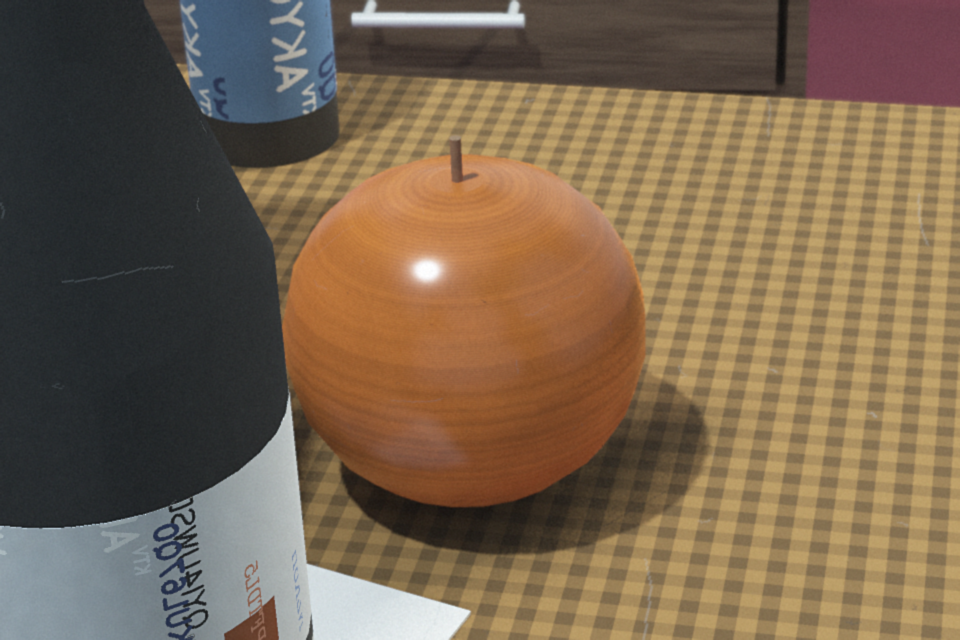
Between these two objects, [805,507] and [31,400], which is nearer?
[31,400]

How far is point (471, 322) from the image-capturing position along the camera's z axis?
1.474 feet

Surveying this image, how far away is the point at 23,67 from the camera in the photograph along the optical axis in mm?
277

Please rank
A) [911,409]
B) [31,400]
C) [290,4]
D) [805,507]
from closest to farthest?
[31,400] < [805,507] < [911,409] < [290,4]

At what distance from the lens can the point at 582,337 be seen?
45.8cm

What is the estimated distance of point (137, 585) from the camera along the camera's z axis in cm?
30.3

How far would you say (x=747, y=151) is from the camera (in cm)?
64.5

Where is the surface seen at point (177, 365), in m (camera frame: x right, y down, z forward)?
(-0.041, 0.006, 0.291)

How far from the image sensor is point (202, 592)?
0.31m

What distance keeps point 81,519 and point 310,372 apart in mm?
173

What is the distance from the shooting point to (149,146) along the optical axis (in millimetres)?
286

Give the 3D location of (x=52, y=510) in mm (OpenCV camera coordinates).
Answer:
(-58, 26, 295)

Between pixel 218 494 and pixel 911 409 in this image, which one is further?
pixel 911 409

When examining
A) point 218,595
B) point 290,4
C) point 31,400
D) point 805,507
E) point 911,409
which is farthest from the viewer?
point 290,4

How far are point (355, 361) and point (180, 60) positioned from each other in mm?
1336

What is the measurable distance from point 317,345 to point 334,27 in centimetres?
128.8

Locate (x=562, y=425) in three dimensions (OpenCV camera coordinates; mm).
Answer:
(18, 22, 461)

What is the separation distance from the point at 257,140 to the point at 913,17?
215.0 centimetres

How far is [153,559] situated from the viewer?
30.2 centimetres

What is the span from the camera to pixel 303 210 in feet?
2.05

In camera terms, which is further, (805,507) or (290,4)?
(290,4)

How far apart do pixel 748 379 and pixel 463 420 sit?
0.357 ft

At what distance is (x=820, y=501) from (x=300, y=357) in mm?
123
